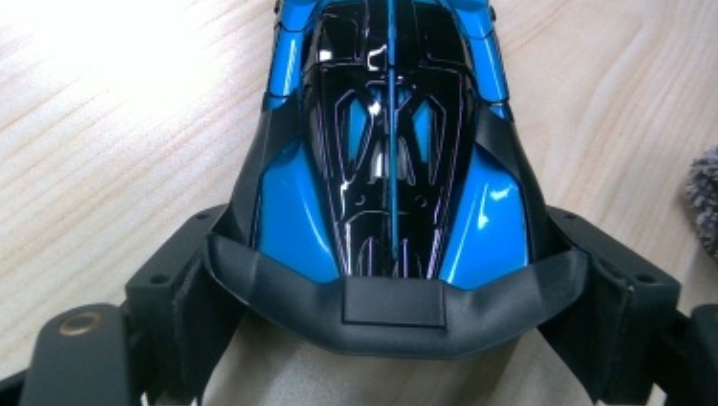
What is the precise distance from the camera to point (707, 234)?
0.374 feet

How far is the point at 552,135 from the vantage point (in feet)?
0.44

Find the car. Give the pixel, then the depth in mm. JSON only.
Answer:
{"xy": [391, 148], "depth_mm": 80}

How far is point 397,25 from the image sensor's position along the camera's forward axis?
91mm

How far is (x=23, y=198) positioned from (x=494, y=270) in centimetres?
12.8

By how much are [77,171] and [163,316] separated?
0.08 meters

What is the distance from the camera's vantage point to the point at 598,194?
12.4 cm

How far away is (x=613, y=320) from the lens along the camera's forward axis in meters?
0.06

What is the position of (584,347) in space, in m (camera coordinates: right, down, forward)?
(0.038, 0.025, 0.072)

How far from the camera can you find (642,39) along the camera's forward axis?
0.16m

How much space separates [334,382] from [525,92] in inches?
4.37

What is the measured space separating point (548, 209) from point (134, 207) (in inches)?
4.20

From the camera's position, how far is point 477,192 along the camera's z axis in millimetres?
80

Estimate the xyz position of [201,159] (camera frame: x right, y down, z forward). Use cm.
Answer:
(-4.8, -1.3, 12.4)

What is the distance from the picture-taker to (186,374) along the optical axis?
0.214 feet

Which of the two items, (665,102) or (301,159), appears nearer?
(301,159)

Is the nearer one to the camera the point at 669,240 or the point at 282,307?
the point at 282,307
